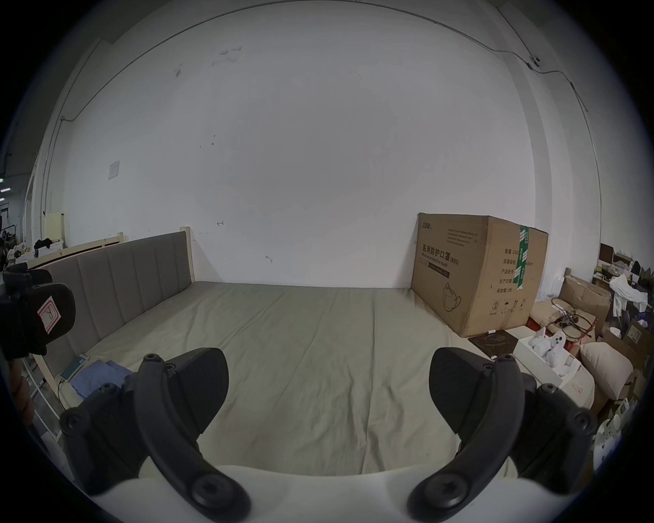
From the camera, how far is point (452, 297)? Answer in centimeters. A rough figure will do. Answer: About 75 cm
depth of point (378, 185)
Answer in centimeters. A rough figure will do. Answer: About 107 cm
what depth is point (411, 308) at
Answer in centimeters. A rough figure will do. Answer: About 91 cm
What is the depth value of point (473, 149)? Answer in centimeters. A rough figure will do. Answer: About 96 cm
So how far away from us is point (270, 163) in this picture? Answer in centimeters. A rough figure will do. Answer: About 103 cm
farther from camera: point (275, 346) than point (241, 125)? Answer yes or no. Answer: No
